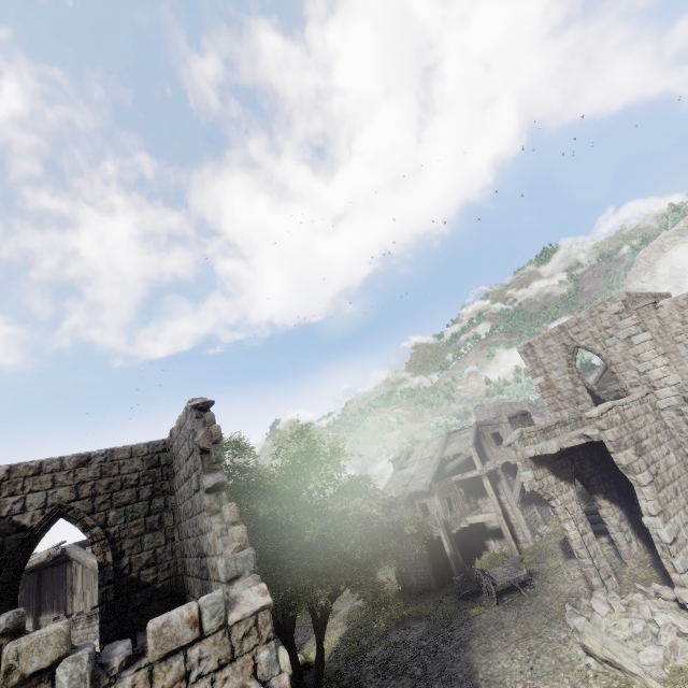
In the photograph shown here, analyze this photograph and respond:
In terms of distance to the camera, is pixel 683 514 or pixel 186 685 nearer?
pixel 186 685

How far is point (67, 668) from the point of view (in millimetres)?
3965

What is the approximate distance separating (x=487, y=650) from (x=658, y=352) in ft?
47.2

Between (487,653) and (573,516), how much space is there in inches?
251

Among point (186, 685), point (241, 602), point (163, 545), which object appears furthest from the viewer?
point (163, 545)

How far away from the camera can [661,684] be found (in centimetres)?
926

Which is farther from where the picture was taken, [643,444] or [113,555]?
[643,444]

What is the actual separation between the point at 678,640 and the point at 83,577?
23.9m

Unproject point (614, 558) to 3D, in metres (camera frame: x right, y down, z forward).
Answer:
(12.72, 10.09, 16.19)

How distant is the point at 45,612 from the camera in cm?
1750

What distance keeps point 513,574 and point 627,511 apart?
6.14 metres

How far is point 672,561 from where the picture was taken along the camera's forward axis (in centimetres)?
1110

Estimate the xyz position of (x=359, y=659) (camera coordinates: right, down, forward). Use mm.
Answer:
(765, 15492, 16891)

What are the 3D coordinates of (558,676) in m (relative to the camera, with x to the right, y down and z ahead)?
(6.79, 10.54, 10.90)

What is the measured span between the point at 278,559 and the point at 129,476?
5590mm

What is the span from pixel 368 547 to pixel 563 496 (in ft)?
28.8

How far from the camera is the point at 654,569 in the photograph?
13.9 m

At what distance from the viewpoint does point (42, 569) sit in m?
18.2

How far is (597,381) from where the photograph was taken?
27188 mm

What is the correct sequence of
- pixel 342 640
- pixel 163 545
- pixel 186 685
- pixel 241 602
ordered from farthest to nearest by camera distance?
pixel 342 640
pixel 163 545
pixel 241 602
pixel 186 685

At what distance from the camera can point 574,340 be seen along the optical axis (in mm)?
18047

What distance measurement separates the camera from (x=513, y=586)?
1786 centimetres

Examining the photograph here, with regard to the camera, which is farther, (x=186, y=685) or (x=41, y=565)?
(x=41, y=565)
